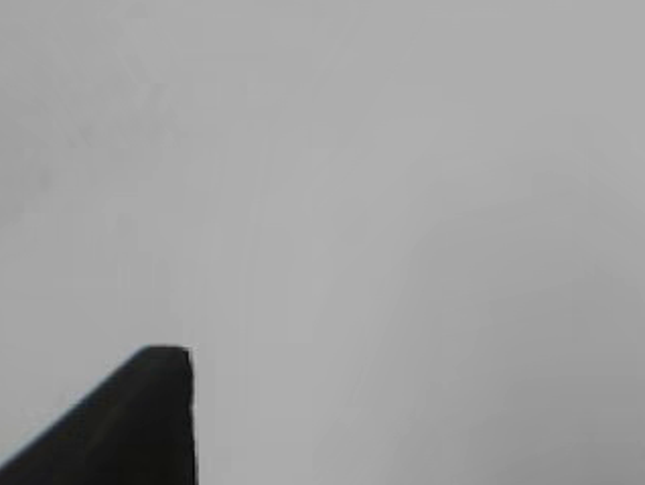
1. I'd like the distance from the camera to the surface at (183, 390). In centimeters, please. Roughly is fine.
About 12cm.
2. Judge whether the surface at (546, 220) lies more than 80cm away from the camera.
No.
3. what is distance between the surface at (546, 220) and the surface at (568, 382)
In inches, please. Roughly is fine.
About 3in.
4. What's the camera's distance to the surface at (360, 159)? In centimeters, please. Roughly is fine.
About 43cm.
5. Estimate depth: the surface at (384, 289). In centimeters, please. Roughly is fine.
About 39cm.
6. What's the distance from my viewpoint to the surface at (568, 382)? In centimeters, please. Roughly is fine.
About 36cm.
